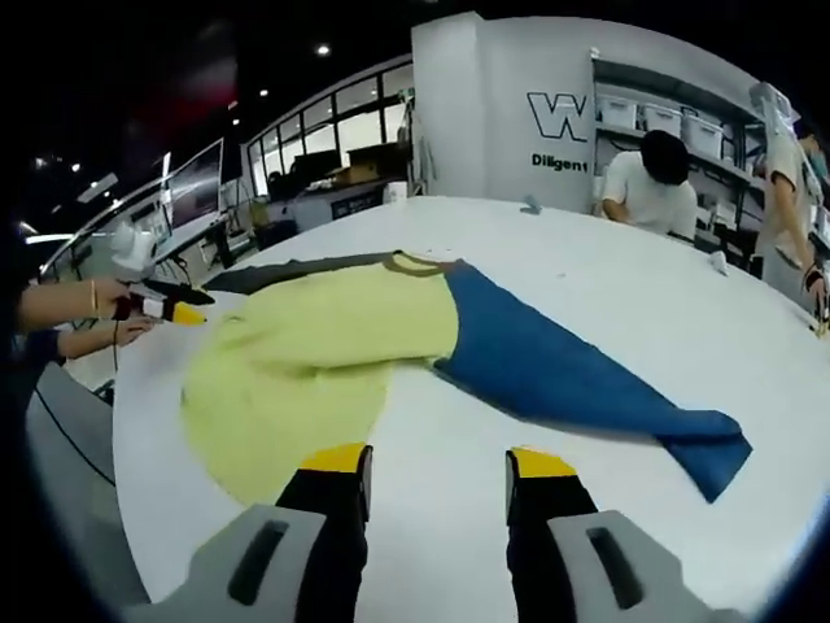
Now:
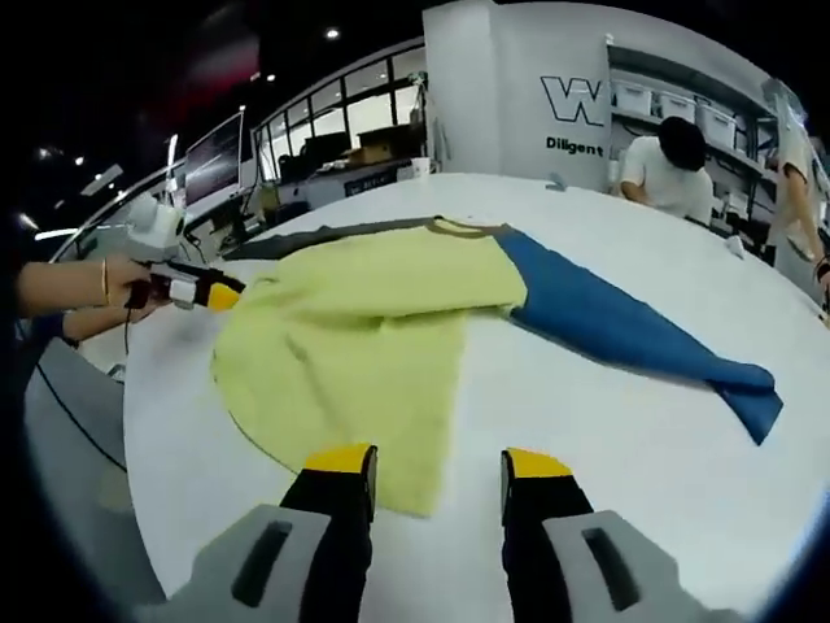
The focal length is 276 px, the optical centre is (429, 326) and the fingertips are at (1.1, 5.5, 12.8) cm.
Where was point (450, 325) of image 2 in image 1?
[377, 376]
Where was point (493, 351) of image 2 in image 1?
[413, 407]
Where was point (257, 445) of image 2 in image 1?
[216, 480]
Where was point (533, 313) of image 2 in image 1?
[460, 364]
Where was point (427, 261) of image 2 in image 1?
[375, 303]
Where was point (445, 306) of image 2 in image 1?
[373, 358]
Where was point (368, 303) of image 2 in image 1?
[311, 350]
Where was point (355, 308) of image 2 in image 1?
[298, 356]
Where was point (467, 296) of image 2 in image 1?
[398, 346]
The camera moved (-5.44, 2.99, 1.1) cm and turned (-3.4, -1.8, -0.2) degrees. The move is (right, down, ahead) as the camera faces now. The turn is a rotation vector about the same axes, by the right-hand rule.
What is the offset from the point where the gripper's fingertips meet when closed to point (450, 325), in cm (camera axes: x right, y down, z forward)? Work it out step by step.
In image 1: (377, 376)
Lens distortion: small
Without the rotation = (377, 376) rotated by (3.4, 1.8, 0.2) degrees = (386, 359)
Disparity in x = 386 - 450 = -64 px
Pixels from centre = 386 - 429 = -43 px
Depth = (focal length · move right - pixels from centre · move ahead) / disparity = (276 · (-5.44) - (-43) · 1.1) / (-64) = (-1501.44 - (-47.3)) / (-64) = -1454.14 / (-64) = 22.7 cm
Right of the camera = (x - centre x) · depth / focal length = (450 - 429) · 22.7 / 276 = 1.7 cm
Down from the camera = (y - centre y) · depth / focal length = (325 - 326) · 22.7 / 276 = -0.1 cm
Offset = (right, down, depth) - fingertips = (1.7, -0.1, 22.7) - (1.1, 5.5, 12.8) = (0.6, -5.6, 9.9) cm
Between the fingers? no
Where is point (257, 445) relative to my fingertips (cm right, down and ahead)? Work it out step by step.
In image 1: (216, 480)
Lens distortion: too large to triangulate
Depth ≈ 14.1 cm
Right of the camera ≈ -11.2 cm
Down from the camera ≈ 7.8 cm
Offset = (right, down, depth) - fingertips = (-11.2, 7.8, 14.1) - (1.1, 5.5, 12.8) = (-12.3, 2.3, 1.3) cm
Between the fingers? no
